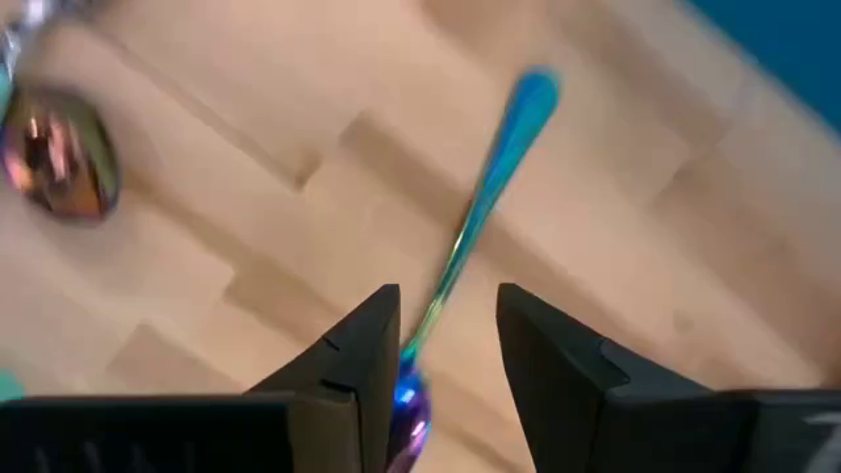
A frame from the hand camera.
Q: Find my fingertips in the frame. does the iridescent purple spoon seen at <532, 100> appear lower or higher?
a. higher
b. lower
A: a
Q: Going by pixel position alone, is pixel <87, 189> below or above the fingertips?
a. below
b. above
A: b
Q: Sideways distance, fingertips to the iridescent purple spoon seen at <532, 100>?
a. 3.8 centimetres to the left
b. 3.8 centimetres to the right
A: b
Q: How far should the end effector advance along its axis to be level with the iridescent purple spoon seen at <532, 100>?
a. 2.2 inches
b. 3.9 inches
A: b
